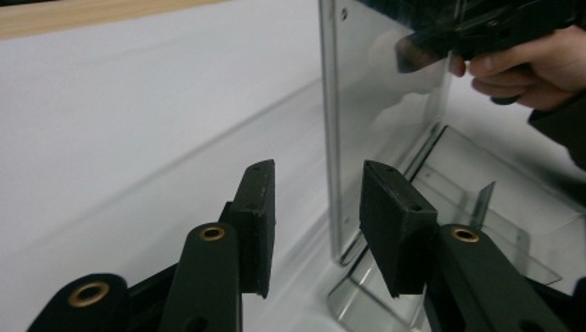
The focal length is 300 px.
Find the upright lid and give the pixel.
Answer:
(383, 125)

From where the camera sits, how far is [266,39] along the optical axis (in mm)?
368

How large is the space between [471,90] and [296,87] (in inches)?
10.80

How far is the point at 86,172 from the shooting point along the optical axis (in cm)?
19.3

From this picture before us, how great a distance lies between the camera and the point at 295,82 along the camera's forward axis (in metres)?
0.323

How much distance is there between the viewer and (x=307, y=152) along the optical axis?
257mm

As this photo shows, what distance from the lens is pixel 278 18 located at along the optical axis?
413mm

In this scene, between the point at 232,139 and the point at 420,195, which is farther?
the point at 232,139

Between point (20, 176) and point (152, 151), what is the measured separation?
75 millimetres

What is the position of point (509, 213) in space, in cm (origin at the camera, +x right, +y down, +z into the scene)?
(19.8, 4.3, 27.3)

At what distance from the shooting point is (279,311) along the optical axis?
0.169 metres

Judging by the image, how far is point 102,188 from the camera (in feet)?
0.618

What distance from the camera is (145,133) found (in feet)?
0.742

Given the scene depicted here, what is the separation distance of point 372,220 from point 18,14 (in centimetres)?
42.1

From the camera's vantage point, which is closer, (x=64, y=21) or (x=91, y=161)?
(x=91, y=161)

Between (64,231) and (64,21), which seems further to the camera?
(64,21)

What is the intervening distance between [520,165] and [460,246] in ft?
1.125

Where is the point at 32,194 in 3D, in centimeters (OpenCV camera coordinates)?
(-15.4, 1.7, 17.5)
